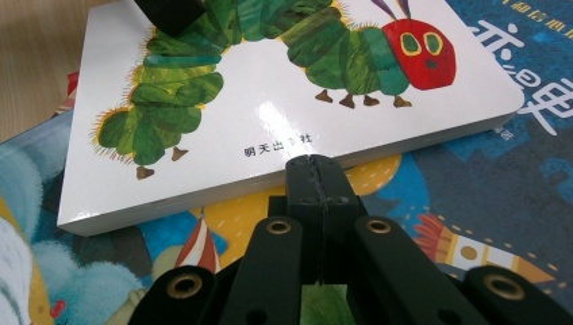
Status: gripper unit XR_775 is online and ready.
As seen in the photo, which lies farther from the camera: point (519, 106) or point (66, 130)? Reply in plain English. Point (66, 130) lies farther out.
What's the distance to the blue book at (514, 156) from the camera position? Roughly is fine. Reply in plain English. Maybe 4 inches.
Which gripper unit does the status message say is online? The gripper unit that is online is XR_775.
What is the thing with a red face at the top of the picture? It is a drawing of a caterpillar.
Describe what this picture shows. A black gripper is positioned over a white picture book with a colourful illustrated insect on its cover, lying on top of other brightly illustrated items on a wooden surface.
Which is at a greater distance from the camera, point (241, 156) or the green caterpillar at (319, 61)? Reply in plain English. The green caterpillar at (319, 61) is more distant.
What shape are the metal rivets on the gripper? They are round.
